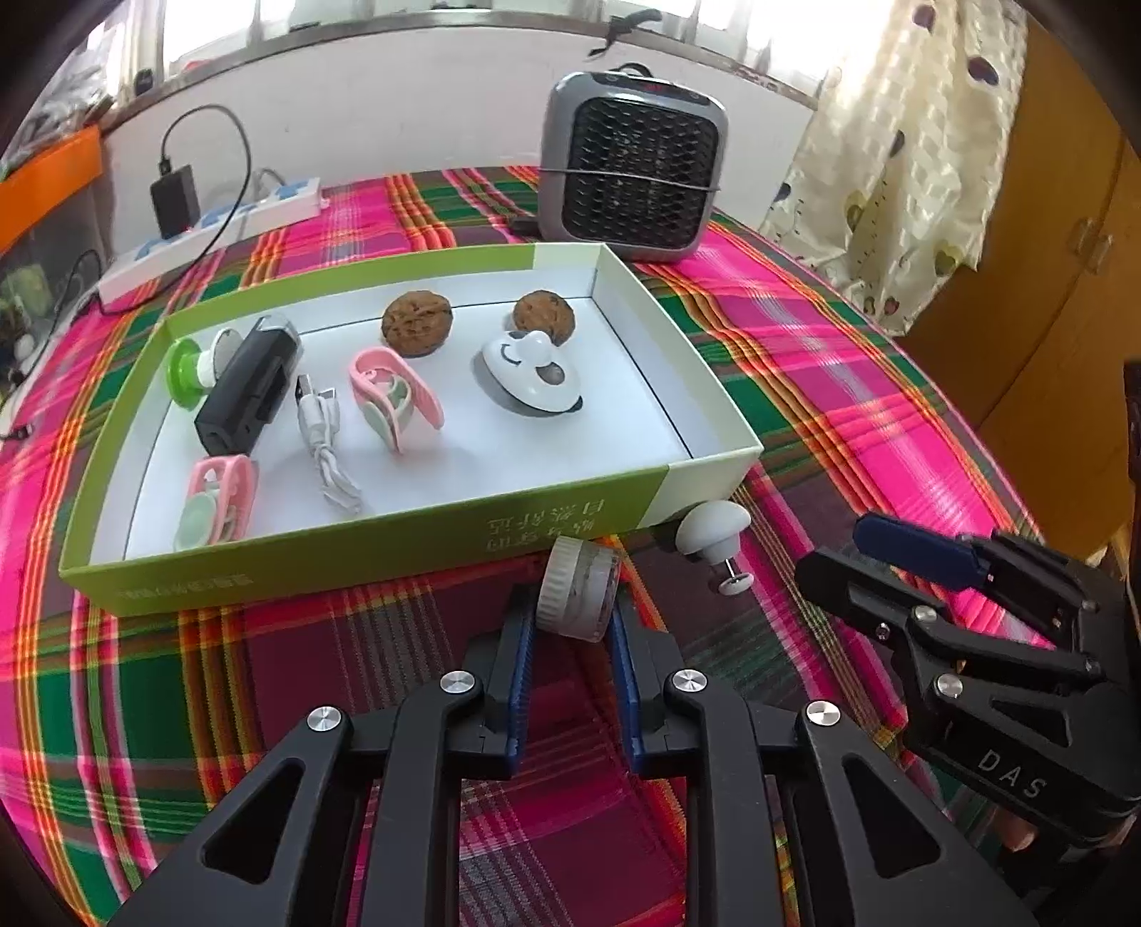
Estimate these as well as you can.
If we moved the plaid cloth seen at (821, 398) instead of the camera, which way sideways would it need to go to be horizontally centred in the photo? left
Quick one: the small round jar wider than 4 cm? no
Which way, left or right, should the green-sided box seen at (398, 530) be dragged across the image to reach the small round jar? right
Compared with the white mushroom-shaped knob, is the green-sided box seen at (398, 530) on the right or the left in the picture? left
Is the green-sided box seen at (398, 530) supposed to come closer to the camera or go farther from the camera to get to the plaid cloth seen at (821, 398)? farther
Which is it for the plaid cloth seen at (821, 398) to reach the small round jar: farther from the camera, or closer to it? closer
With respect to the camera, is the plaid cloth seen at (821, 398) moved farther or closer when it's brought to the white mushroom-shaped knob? closer
